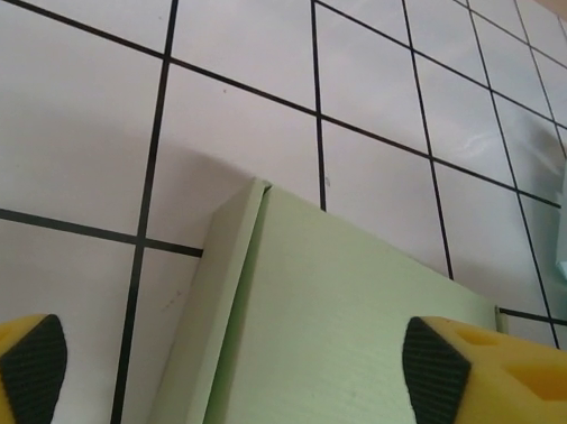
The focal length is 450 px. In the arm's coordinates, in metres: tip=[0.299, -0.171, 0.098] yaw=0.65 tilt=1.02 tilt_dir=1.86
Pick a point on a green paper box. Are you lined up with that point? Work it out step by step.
Green paper box: at (343, 309)
Going straight down, the gripper lands at: (111, 361)
Gap right in the image ≈ 0.077 m
Gap up in the image ≈ 0.020 m
Image right, in the arm's axes = (cos(yaw), sin(yaw)) = (cos(0.65), sin(0.65)) = (0.796, 0.605)
Image up, in the arm's axes = (-sin(yaw), cos(yaw)) = (-0.605, 0.796)
Move = gap right * image right + gap up * image up = 0.077 * (0.796, 0.605) + 0.020 * (-0.605, 0.796) = (0.049, 0.063) m
Goal = tip + move = (0.299, -0.171) + (0.049, 0.063) = (0.348, -0.108) m
Distance to move = sqrt(0.049^2 + 0.063^2) = 0.080 m
Lined up (within 0.02 m)? 0.080 >= 0.02, so no
